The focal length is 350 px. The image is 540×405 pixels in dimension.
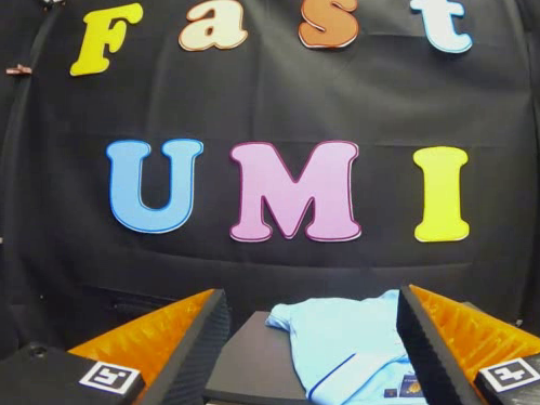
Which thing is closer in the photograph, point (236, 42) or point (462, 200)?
point (462, 200)

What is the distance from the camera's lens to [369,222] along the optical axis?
95.6 cm

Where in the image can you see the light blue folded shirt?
(351, 363)

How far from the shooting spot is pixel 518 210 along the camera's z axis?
87.1 cm

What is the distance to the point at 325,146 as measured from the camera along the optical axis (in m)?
0.987

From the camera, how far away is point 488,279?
34.83 inches

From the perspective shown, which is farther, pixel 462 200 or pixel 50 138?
pixel 50 138

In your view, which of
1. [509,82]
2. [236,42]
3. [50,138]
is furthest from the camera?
[50,138]

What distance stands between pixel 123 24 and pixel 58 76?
359mm

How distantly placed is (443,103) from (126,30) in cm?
118.1

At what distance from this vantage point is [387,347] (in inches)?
16.13

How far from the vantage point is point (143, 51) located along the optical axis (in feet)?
3.632

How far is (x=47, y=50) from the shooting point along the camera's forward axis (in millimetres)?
1193

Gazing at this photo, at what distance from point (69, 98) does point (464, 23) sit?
1465 millimetres

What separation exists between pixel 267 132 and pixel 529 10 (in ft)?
3.383

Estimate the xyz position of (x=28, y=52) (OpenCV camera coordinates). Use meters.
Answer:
(-1.132, -0.689, 1.188)

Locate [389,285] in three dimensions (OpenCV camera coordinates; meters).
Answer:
(0.323, 0.277, 0.936)

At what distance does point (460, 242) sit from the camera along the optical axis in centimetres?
90.6
